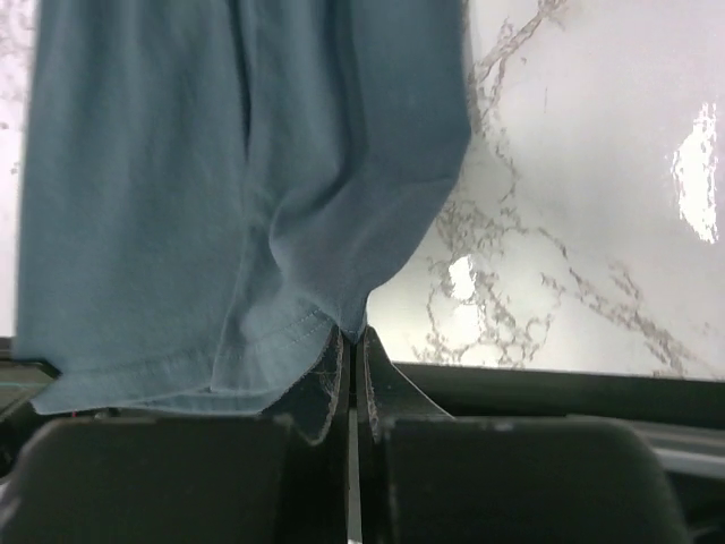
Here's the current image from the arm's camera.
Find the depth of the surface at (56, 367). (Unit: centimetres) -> 23.5 cm
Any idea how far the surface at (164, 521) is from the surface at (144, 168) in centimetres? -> 24.1 cm
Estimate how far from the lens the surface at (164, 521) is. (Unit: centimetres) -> 2.9 cm
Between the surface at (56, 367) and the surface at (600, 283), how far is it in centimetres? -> 27.3 cm
